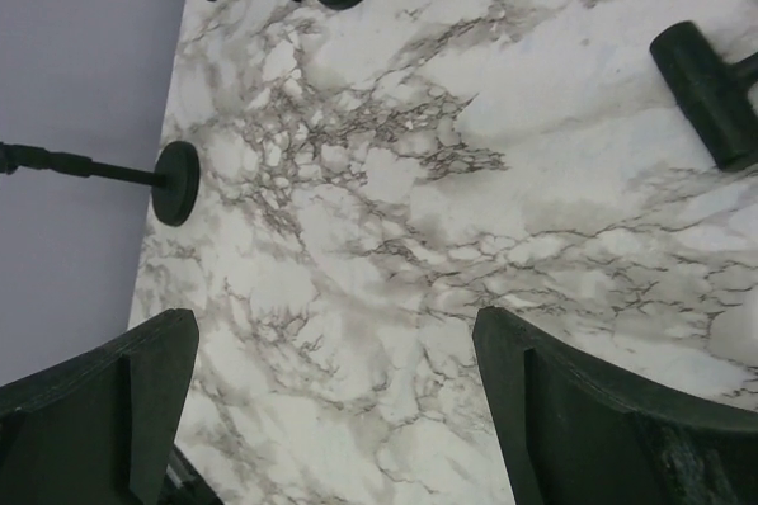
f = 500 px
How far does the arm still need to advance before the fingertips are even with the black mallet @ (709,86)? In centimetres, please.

11.6 cm

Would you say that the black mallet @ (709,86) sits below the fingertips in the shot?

no

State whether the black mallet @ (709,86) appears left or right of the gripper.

right

